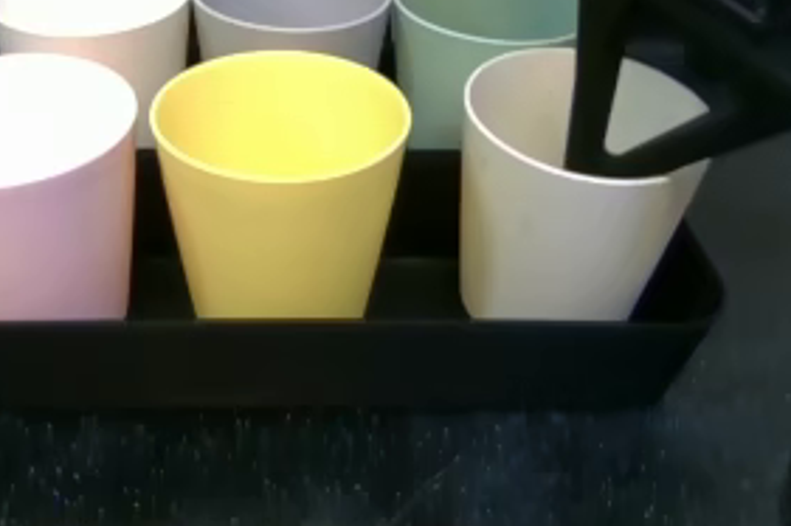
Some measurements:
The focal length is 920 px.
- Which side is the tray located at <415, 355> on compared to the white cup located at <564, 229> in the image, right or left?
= left
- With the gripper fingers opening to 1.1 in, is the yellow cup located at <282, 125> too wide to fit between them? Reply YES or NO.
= YES
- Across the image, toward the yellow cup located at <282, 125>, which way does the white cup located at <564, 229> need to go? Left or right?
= left
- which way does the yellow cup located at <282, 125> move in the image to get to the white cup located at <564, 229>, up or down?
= down
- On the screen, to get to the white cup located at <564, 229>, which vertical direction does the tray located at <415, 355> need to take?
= up
